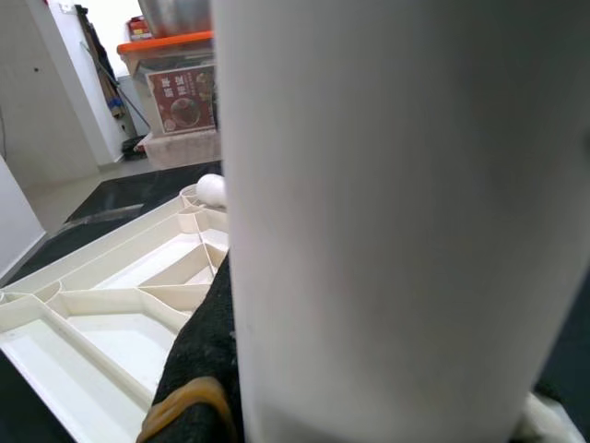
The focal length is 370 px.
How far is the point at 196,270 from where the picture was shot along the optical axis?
1.322ft

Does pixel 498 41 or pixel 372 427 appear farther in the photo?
pixel 372 427

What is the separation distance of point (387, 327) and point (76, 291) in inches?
15.74

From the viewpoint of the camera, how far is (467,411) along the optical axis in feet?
0.198

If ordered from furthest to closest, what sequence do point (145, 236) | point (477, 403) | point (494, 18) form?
point (145, 236) > point (477, 403) > point (494, 18)

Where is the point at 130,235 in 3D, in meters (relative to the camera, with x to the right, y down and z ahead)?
(-0.212, 0.021, 0.474)

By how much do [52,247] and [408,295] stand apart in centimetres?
59.8

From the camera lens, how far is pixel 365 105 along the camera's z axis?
4.4cm

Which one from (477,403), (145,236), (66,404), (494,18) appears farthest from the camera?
(145,236)

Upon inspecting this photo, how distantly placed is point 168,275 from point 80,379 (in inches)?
5.02

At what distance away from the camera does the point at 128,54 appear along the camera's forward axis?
1.010 m

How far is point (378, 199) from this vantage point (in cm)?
4.8

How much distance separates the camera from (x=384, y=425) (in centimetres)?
6.0

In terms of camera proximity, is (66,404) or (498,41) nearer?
(498,41)

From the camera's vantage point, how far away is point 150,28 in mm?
1023

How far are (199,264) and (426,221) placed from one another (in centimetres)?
38.3

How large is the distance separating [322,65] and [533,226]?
0.035 metres

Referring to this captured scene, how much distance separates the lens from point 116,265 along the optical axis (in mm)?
443

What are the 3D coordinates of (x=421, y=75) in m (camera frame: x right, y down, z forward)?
(0.014, -0.016, 0.042)

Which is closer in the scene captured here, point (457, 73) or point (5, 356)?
point (457, 73)

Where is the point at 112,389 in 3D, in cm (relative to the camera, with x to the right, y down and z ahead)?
(-13.3, 12.3, 26.8)

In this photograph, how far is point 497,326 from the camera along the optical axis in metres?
0.055
